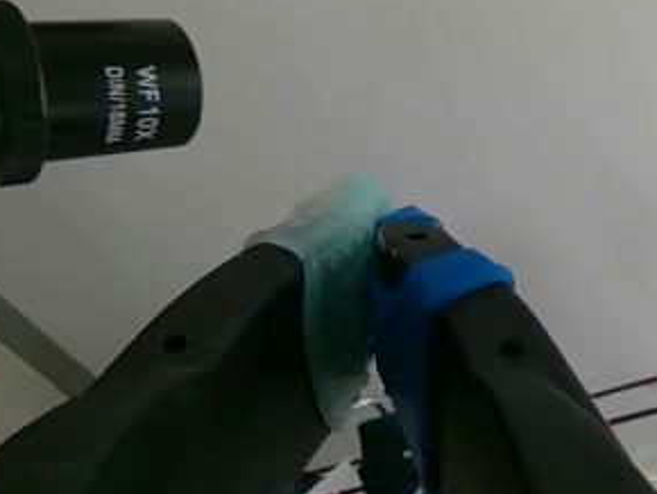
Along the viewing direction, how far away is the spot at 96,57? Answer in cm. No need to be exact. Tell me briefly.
Measured from the camera, the spot at 96,57 is 18 cm away.
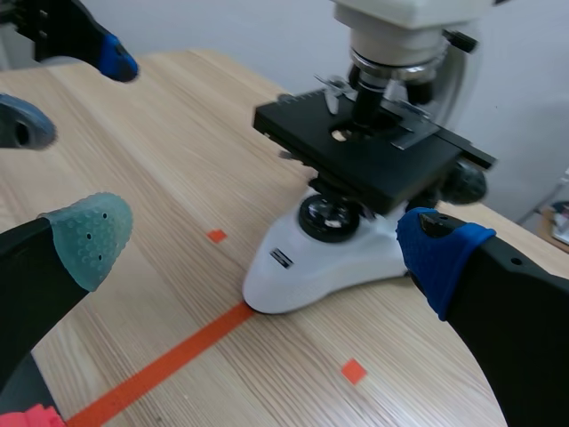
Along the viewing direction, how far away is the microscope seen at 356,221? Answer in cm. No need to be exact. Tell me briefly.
Measured from the camera, the microscope seen at 356,221 is 36 cm away.
